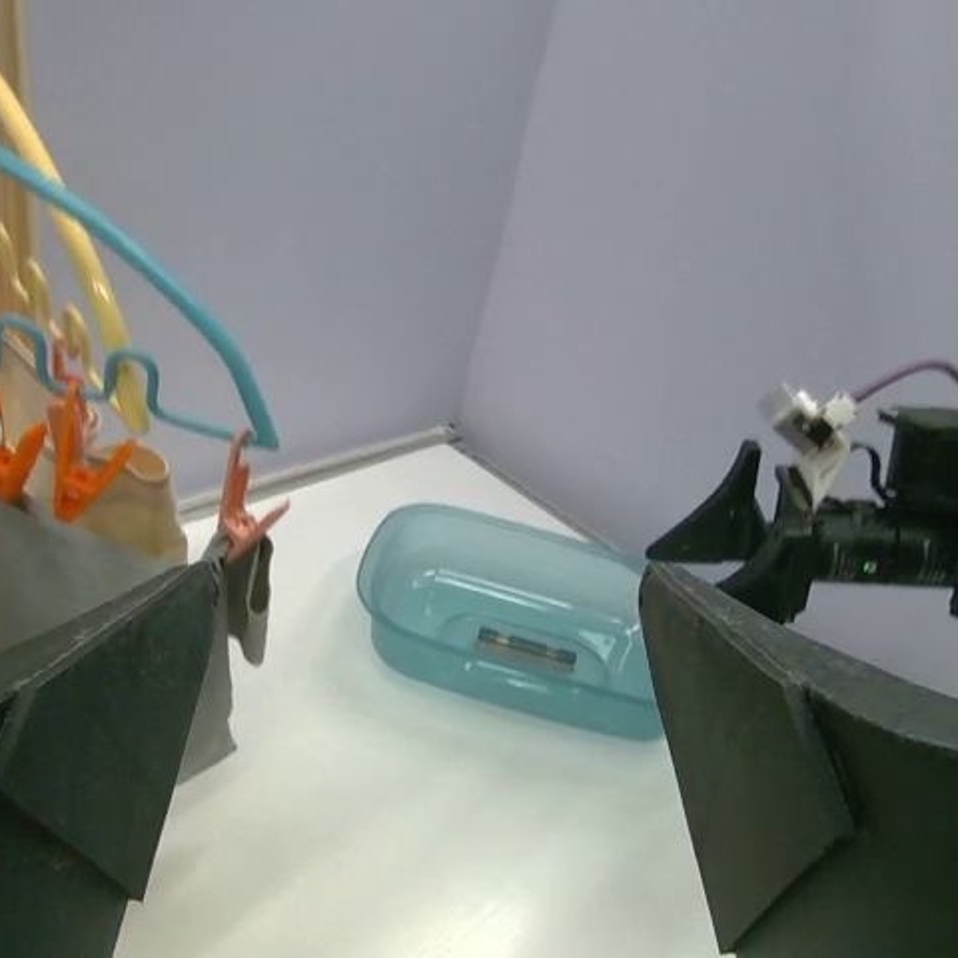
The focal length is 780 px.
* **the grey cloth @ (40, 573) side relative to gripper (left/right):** left
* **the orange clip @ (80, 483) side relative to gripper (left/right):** left
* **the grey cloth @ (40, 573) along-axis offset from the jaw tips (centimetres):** 13.0
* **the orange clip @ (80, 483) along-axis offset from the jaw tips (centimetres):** 15.9
